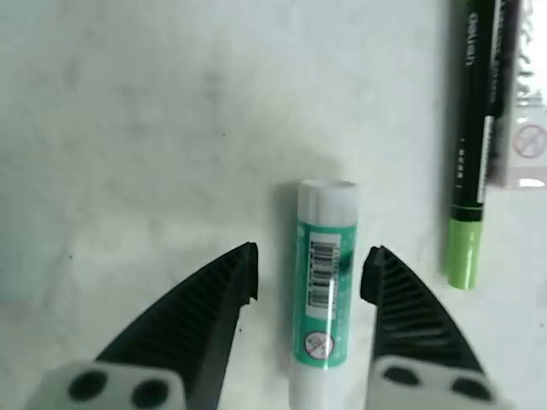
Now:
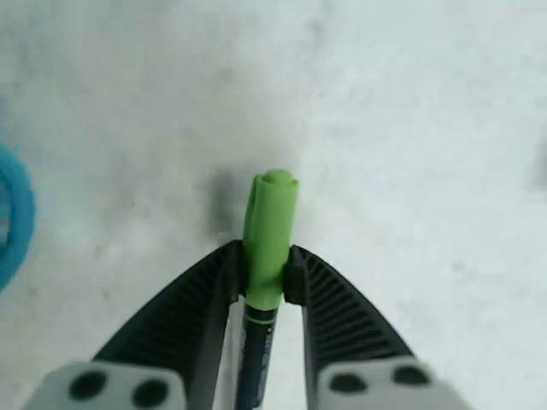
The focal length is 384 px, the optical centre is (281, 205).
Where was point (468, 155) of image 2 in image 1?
[376, 164]
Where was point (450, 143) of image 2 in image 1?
[357, 157]
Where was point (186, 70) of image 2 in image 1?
[103, 129]
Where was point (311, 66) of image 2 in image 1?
[214, 108]
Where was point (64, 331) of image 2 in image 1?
[38, 377]
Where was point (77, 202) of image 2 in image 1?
[28, 259]
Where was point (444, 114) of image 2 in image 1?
[345, 132]
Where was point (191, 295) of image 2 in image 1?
on the gripper
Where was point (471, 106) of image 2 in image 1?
[368, 120]
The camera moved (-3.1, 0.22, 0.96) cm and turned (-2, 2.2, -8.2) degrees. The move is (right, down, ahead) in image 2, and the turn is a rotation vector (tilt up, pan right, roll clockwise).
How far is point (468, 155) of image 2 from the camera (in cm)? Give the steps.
Same point in image 1: (376, 164)
Lens distortion: small
Corrected for the turn = (376, 164) rotated by (2, -2.2, 8.2) degrees = (367, 164)
Shift in x = 367 - 468 = -101 px
Pixels from centre = 367 - 281 = 86 px
Depth = (focal length * move right - pixels from centre * move ahead) / shift = (384 * (-3.1) - 86 * 0.96) / (-101) = (-1190.4 - 82.56) / (-101) = -1272.96 / (-101) = 12.6 cm
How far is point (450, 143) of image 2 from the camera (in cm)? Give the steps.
Same point in image 1: (357, 157)
Lens distortion: small
Corrected for the turn = (357, 157) rotated by (2, -2.2, 8.2) degrees = (349, 154)
Shift in x = 349 - 450 = -101 px
Pixels from centre = 349 - 281 = 68 px
Depth = (focal length * move right - pixels from centre * move ahead) / shift = (384 * (-3.1) - 68 * 0.96) / (-101) = (-1190.4 - 65.28) / (-101) = -1255.68 / (-101) = 12.4 cm
